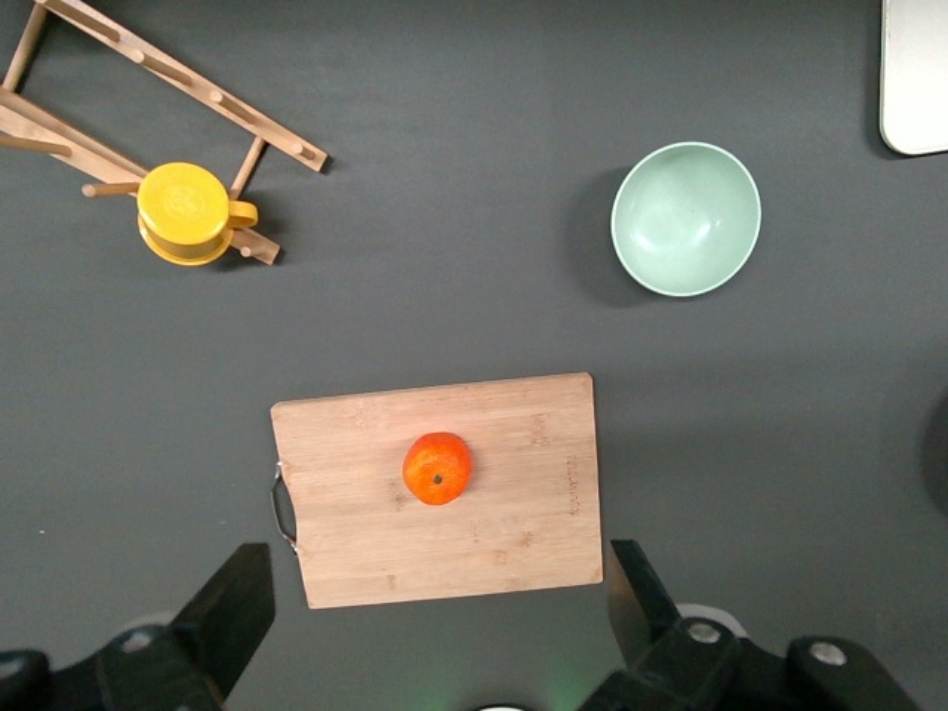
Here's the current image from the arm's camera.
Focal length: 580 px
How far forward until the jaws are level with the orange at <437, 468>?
Estimated 37.5 centimetres.
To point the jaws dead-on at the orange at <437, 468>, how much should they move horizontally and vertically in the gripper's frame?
Move 2.9 centimetres to the left and 7.2 centimetres down.
